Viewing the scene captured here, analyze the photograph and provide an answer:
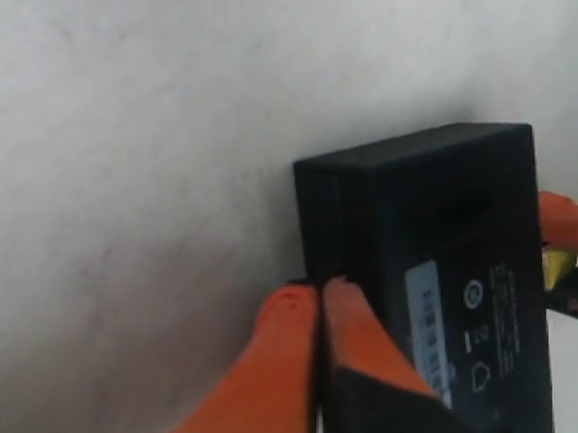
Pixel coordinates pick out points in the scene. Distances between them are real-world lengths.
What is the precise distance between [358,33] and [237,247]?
2.14 inches

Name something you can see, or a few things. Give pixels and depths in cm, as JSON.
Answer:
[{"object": "box", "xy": [433, 224], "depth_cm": 12.1}]

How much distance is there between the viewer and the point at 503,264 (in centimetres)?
13.7

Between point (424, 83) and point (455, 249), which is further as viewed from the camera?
point (424, 83)

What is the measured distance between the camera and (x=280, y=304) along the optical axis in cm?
10.5

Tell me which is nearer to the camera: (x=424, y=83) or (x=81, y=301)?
(x=81, y=301)

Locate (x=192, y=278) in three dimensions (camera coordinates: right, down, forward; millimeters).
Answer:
(-17, 11, 114)

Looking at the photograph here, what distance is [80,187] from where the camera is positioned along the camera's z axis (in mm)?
100

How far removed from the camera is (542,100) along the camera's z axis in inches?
7.42

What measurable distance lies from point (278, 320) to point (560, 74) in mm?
143

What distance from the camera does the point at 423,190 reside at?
11.8 cm

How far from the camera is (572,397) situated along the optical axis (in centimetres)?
21.6

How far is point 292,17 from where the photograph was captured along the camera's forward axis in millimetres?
123

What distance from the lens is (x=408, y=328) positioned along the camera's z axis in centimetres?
11.9

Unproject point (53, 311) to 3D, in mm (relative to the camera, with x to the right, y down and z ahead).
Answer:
(-35, 14, 99)

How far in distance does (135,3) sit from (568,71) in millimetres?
150
